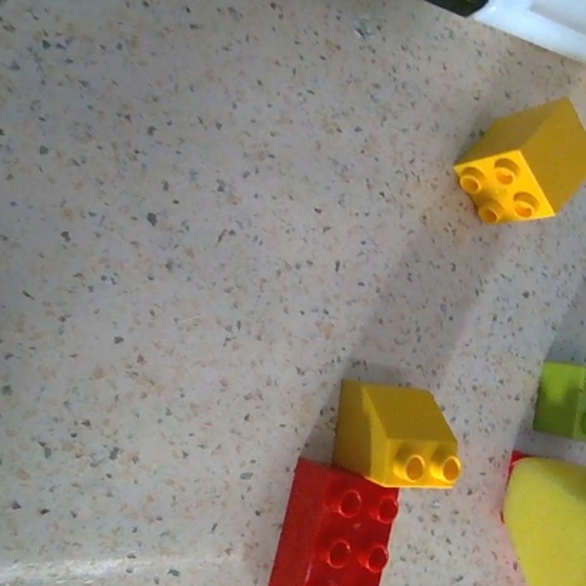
How much distance separates the camera from the yellow brick @ 396,439? 18.1 centimetres
How wide should I open the fingers to get around the yellow brick @ 396,439? 4.0 centimetres
The red lego @ 332,552 and the yellow brick @ 396,439: distance? 4.2 centimetres
